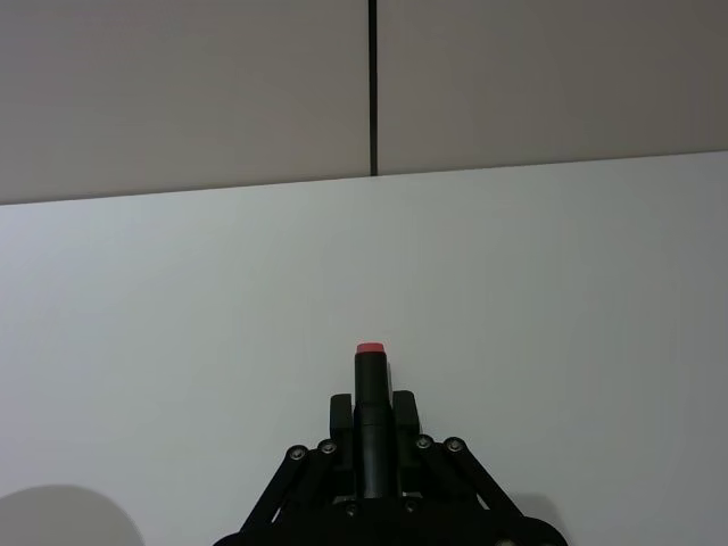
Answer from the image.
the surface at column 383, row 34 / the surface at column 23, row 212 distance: 237 mm
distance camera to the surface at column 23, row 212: 270 mm
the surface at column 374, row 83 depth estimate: 239 mm
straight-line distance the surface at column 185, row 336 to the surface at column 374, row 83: 162 mm
